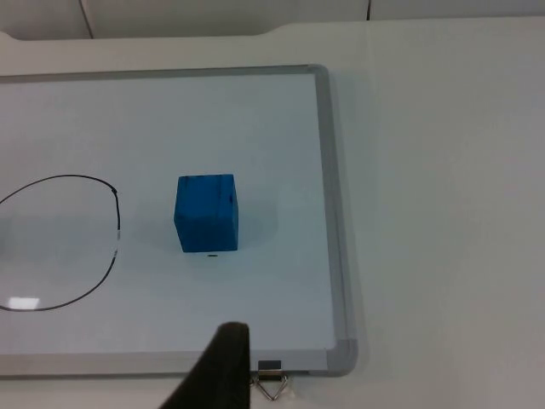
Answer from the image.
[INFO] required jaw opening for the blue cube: 2in
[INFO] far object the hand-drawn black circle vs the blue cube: The hand-drawn black circle
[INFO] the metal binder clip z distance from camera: 15in
